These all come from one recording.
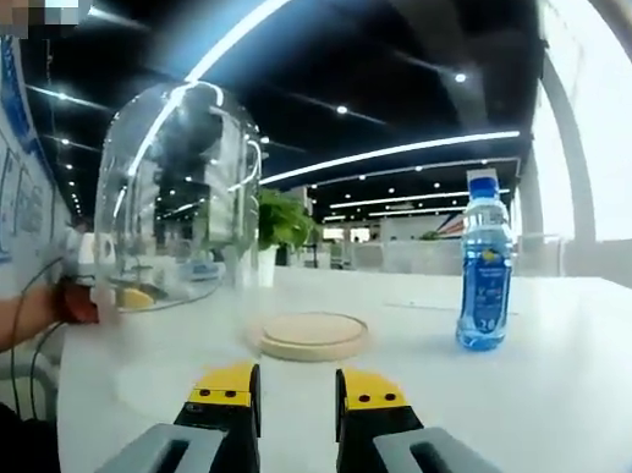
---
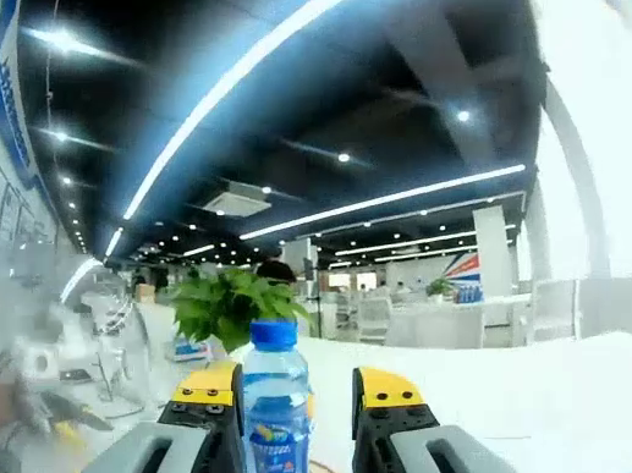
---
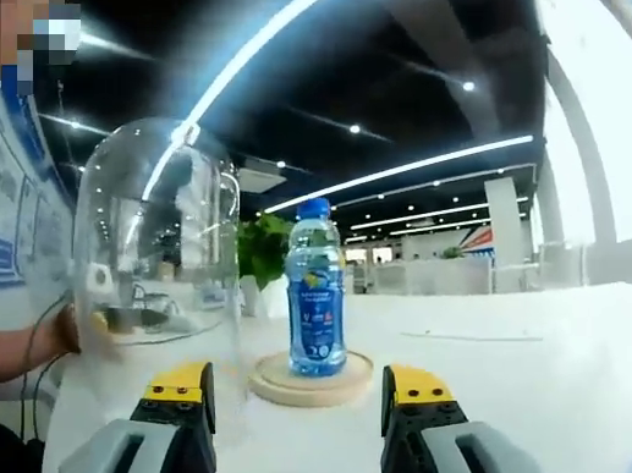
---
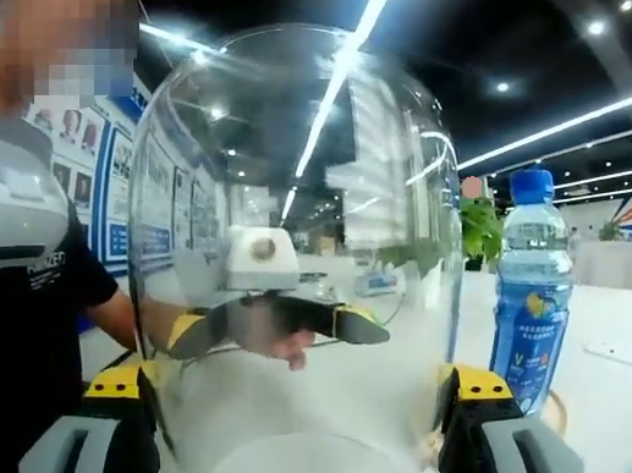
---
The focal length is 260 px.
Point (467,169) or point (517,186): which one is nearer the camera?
Point (517,186), by the look of it.
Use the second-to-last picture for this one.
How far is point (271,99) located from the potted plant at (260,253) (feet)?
The distance is about 8.7 ft.
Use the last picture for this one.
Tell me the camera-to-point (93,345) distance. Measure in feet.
Maybe 3.8 ft.
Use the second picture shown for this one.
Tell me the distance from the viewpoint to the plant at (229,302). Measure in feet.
Roughly 1.9 ft.
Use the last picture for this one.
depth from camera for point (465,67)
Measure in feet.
It's 6.7 ft away.
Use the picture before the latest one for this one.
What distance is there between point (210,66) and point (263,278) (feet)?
I'd say 7.9 ft.
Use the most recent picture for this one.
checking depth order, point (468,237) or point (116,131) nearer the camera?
Point (468,237) is in front.
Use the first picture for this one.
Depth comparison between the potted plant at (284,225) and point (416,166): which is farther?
Point (416,166) is the farther one.
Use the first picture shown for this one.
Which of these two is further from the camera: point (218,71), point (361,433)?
point (218,71)
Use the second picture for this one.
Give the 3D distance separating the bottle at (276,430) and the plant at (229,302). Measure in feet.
Close to 1.5 ft.
